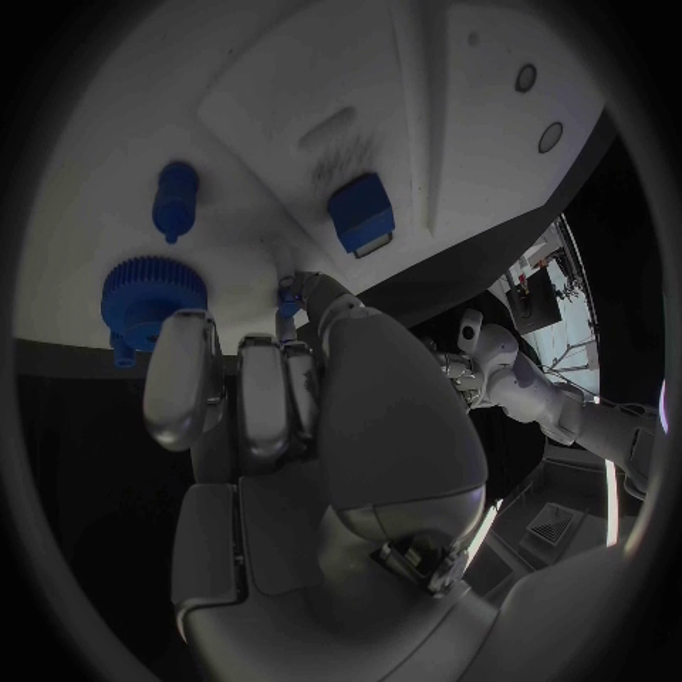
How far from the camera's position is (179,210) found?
0.04m

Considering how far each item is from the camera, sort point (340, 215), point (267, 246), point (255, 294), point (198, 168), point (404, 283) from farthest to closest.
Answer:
1. point (404, 283)
2. point (255, 294)
3. point (267, 246)
4. point (340, 215)
5. point (198, 168)

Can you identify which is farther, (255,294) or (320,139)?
(255,294)

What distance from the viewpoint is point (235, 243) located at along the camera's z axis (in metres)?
0.07

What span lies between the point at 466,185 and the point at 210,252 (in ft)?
0.43

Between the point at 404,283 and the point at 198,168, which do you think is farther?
the point at 404,283

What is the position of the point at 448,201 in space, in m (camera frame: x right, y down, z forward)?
(0.064, -0.063, 0.085)

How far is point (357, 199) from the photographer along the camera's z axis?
0.06 metres

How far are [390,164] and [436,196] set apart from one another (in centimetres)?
4.0

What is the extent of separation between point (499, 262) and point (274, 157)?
35.8cm

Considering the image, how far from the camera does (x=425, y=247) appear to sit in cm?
13.9

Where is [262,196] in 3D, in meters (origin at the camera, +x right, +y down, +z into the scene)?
(-0.028, -0.044, 0.062)

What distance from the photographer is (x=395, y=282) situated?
18.6cm

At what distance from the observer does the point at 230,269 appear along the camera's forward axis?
0.09 metres

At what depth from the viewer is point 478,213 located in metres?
0.10

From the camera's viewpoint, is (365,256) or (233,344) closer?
(365,256)

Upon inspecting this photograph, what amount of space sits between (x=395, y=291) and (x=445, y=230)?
0.336 feet

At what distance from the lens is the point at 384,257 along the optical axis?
4.75 inches

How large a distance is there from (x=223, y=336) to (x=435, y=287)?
0.27 meters

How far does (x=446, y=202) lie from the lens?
8.7 centimetres

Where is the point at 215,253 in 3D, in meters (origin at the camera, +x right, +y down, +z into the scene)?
(-0.055, -0.031, 0.072)

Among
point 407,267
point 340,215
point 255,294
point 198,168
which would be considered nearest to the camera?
point 198,168

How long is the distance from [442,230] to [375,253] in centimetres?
5.2
